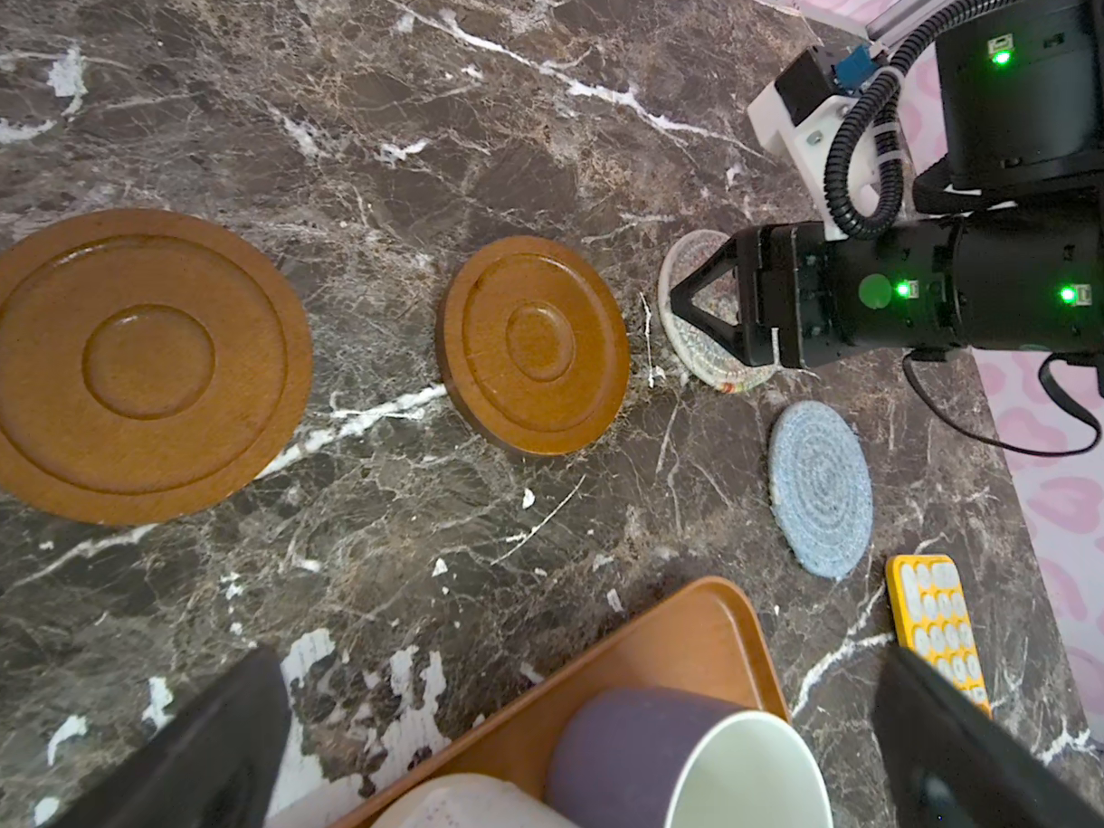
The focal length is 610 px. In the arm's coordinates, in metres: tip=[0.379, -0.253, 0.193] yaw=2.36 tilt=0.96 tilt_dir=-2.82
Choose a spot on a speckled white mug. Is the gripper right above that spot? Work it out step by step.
Speckled white mug: at (462, 827)
Going straight down, the gripper lands at: (315, 621)
Error right in the picture ~ 0.038 m
Error up in the picture ~ -0.054 m
Picture right, in the arm's axes = (cos(yaw), sin(yaw)) = (cos(2.36), sin(2.36)) = (-0.710, 0.704)
Picture up, in the arm's axes = (-sin(yaw), cos(yaw)) = (-0.704, -0.710)
Move = error right * picture right + error up * picture up = 0.038 * (-0.710, 0.704) + (-0.054) * (-0.704, -0.710) = (0.011, 0.065) m
New position = tip + move = (0.379, -0.253) + (0.011, 0.065) = (0.390, -0.188) m
Distance to move = sqrt(0.011**2 + 0.065**2) = 0.066 m
Lined up (within 0.02 m)? 0.066 >= 0.02, so no
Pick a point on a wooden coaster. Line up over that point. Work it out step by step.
Wooden coaster: at (124, 360)
Going straight down, the gripper lands at: (315, 621)
Error right in the picture ~ -0.078 m
Error up in the picture ~ 0.084 m
Picture right, in the arm's axes = (cos(yaw), sin(yaw)) = (cos(2.36), sin(2.36)) = (-0.710, 0.704)
Picture up, in the arm's axes = (-sin(yaw), cos(yaw)) = (-0.704, -0.710)
Move = error right * picture right + error up * picture up = -0.078 * (-0.710, 0.704) + 0.084 * (-0.704, -0.710) = (-0.004, -0.115) m
New position = tip + move = (0.379, -0.253) + (-0.004, -0.115) = (0.375, -0.368) m
Distance to move = sqrt((-0.004)**2 + (-0.115)**2) = 0.115 m
Lined up to begin with (within 0.02 m)? 0.115 >= 0.02, so no
